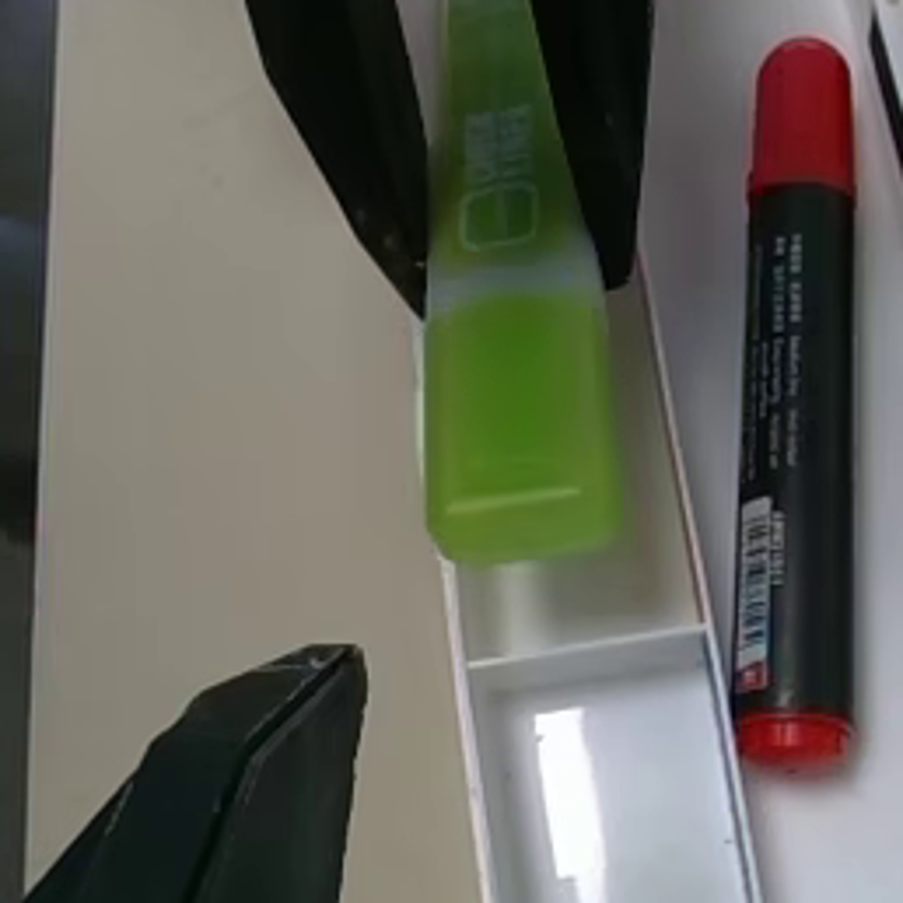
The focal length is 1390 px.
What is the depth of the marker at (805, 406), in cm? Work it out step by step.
True span ≈ 1.7 cm
Edge pixels: (743, 406), (852, 406)
Span in the image = 852 - 743 = 109 px
Distance = focal length * true span / span in the image = 1390 * 1.7 / 109 = 21.7 cm
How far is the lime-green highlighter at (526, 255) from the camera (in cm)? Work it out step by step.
True span ≈ 2.4 cm
Edge pixels: (431, 261), (592, 252)
Span in the image = sqrt((592 - 431)^2 + (261 - 252)^2) = 161 px
Distance = focal length * true span / span in the image = 1390 * 2.4 / 161 = 20.7 cm
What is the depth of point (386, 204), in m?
0.198
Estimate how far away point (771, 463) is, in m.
0.211
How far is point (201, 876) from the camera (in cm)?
8.7
